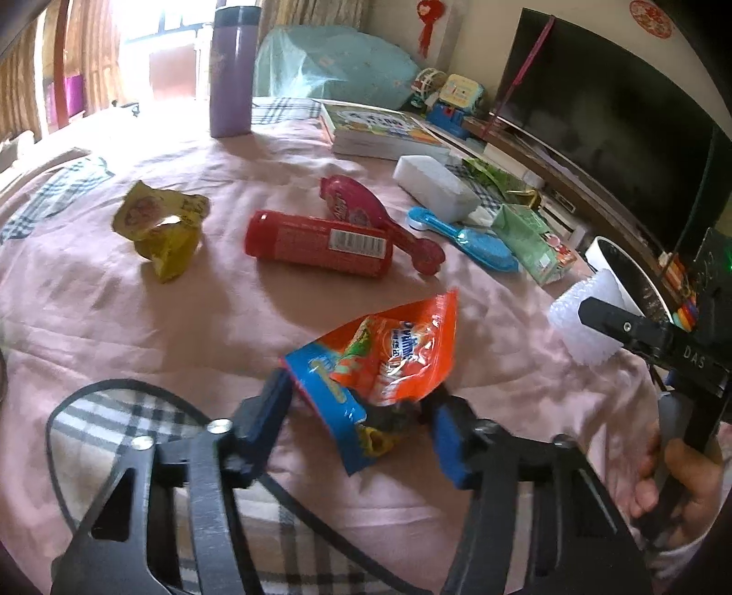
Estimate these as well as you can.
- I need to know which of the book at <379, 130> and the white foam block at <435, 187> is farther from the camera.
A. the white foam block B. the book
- B
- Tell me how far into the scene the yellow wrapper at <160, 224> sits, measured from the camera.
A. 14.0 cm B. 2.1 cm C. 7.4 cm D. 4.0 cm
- A
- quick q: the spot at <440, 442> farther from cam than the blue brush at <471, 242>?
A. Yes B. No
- B
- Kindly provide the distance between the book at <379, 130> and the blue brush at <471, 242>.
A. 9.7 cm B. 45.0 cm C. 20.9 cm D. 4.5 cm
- C
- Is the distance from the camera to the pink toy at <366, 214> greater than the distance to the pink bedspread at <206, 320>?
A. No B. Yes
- B
